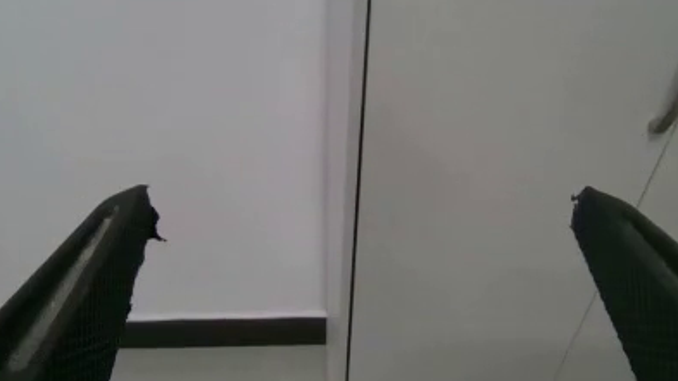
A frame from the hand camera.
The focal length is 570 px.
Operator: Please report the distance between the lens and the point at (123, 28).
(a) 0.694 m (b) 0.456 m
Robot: a
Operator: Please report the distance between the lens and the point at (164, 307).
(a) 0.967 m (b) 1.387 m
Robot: a
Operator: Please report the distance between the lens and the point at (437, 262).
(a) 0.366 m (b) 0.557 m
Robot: b
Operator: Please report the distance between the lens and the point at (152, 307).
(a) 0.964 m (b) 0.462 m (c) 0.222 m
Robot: a
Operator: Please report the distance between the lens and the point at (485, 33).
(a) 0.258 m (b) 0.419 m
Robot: b
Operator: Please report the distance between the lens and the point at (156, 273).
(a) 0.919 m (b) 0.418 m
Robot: a
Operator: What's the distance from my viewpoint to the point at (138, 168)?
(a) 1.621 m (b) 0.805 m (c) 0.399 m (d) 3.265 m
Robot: b
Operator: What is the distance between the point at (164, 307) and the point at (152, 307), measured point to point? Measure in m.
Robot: 0.021 m
